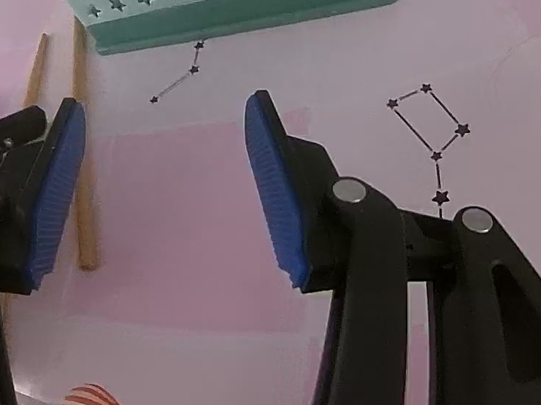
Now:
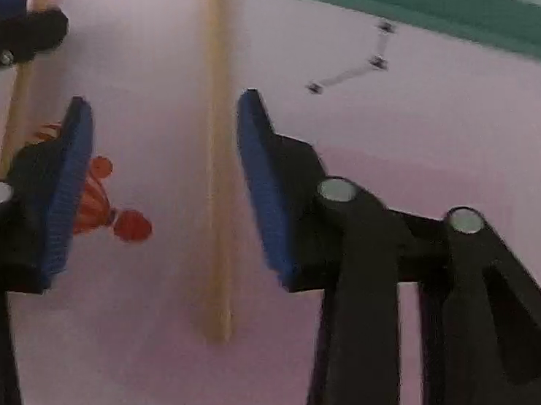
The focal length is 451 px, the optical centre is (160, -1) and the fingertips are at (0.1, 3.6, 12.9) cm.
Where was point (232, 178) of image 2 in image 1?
[90, 168]
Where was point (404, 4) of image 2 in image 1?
[203, 25]
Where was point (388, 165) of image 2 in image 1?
[202, 127]
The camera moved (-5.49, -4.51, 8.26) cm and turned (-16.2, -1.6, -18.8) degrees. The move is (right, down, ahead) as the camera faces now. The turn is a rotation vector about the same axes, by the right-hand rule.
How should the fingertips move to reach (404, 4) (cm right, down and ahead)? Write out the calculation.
In image 1: (203, 25)
Lens distortion: too large to triangulate
Estimated depth: about 14.7 cm
Right of the camera: about 8.9 cm
Down from the camera: about 0.2 cm
Offset = (right, down, depth) - fingertips = (8.9, 0.2, 14.7) - (0.1, 3.6, 12.9) = (8.8, -3.4, 1.8) cm
Between the fingers? no
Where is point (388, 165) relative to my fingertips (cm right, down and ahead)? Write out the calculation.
In image 1: (202, 127)
Lens distortion: too large to triangulate
Estimated depth: about 12.2 cm
Right of the camera: about 7.2 cm
Down from the camera: about 5.2 cm
Offset = (right, down, depth) - fingertips = (7.2, 5.2, 12.2) - (0.1, 3.6, 12.9) = (7.1, 1.6, -0.7) cm
Between the fingers? no
